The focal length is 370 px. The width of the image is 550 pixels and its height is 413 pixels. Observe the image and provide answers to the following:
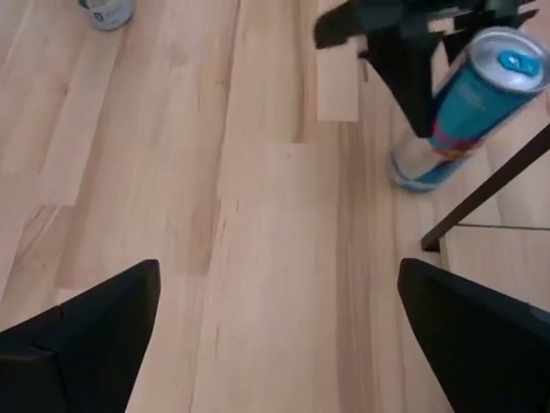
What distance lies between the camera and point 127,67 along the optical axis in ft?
1.36

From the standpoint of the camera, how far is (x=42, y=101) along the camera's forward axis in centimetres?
39.7

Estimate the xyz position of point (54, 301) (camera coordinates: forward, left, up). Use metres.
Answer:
(0.313, 0.195, -0.084)

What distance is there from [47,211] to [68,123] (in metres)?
0.10

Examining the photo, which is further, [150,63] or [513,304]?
[150,63]

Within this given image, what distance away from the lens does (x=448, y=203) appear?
34.5 centimetres

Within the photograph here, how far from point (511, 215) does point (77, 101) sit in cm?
44.9

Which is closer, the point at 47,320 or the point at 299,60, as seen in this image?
the point at 47,320

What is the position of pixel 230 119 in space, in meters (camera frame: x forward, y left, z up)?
(0.383, 0.046, 0.090)

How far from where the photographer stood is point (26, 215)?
34.4cm

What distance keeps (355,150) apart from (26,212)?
0.33 meters

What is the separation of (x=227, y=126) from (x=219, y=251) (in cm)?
13.2

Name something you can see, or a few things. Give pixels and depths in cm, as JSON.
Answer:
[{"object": "held can", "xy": [464, 106], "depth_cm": 24.6}]

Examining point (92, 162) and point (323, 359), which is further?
point (92, 162)

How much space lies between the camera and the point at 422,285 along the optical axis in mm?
98

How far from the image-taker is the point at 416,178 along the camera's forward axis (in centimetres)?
32.9

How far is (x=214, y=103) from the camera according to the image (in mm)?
391

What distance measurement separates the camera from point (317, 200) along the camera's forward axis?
34.7 centimetres
